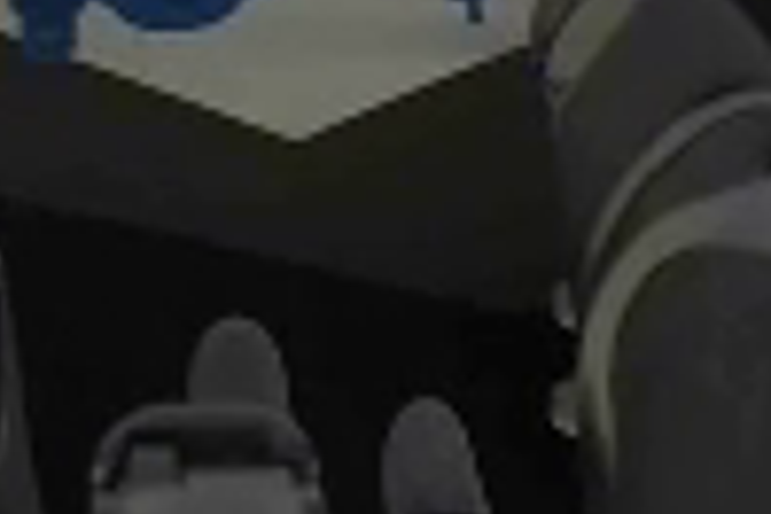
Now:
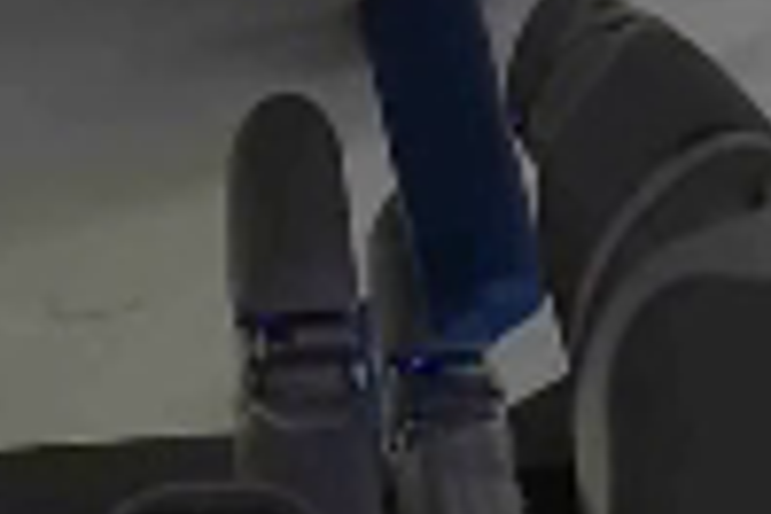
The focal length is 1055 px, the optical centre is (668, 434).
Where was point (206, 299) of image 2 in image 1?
out of view
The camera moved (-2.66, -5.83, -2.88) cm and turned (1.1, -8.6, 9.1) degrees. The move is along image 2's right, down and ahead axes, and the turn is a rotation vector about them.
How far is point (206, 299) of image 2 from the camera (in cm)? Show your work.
In image 1: out of view, so can't triangulate
Depth ≈ 21.5 cm
